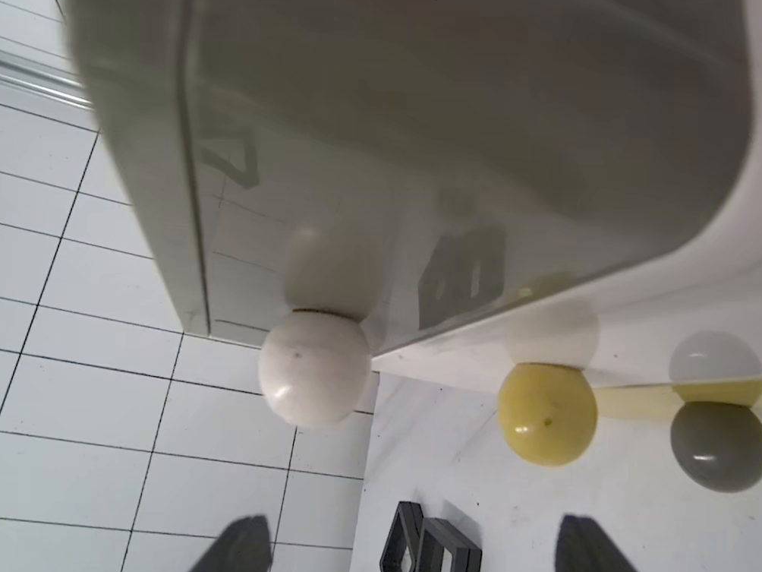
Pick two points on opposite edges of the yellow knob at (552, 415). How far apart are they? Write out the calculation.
Physical size ≈ 2.8 cm
Edges: (498, 415), (598, 415)
Size in pixels = 598 − 498 = 100 px
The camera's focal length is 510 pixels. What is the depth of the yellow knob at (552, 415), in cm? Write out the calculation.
Depth = focal length × physical size ÷ size in pixels = 510 × 2.8 ÷ 100 = 14.3 cm
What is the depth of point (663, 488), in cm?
23.1
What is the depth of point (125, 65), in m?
0.05
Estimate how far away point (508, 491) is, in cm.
34.7
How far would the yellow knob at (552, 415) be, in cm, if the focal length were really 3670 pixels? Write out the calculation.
Depth = focal length × physical size ÷ size in pixels = 3670 × 2.8 ÷ 100 = 102.8 cm
